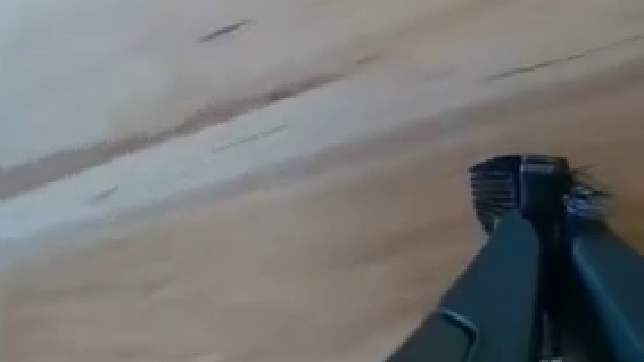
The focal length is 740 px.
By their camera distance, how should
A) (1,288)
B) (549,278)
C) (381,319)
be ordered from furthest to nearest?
1. (1,288)
2. (381,319)
3. (549,278)

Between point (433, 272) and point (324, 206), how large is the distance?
0.062 feet

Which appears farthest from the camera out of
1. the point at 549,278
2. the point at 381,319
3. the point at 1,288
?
the point at 1,288

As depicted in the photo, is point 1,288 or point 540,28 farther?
point 1,288

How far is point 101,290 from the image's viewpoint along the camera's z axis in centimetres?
13.1

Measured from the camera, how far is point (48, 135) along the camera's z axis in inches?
5.09

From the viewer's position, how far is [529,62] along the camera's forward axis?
0.096m

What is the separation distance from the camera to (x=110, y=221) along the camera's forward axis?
0.128 metres

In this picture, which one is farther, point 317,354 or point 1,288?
point 1,288

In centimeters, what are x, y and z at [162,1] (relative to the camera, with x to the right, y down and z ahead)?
(-2.3, -2.7, 11.6)

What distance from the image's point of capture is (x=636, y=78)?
90 mm

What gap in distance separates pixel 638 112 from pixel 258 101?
55 millimetres

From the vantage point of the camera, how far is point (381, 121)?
106mm

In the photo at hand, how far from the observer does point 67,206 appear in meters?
0.131

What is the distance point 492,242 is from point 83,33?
7.2cm

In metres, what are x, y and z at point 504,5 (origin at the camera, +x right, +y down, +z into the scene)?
(0.024, -0.023, 0.096)

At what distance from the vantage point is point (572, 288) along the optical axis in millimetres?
89

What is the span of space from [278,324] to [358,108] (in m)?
0.036

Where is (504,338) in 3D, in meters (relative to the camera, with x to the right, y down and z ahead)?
(0.017, 0.015, 0.068)

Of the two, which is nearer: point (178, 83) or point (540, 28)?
point (540, 28)

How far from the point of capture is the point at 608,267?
0.271ft

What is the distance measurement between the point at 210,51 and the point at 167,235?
0.030 meters

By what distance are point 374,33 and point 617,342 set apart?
5.4cm
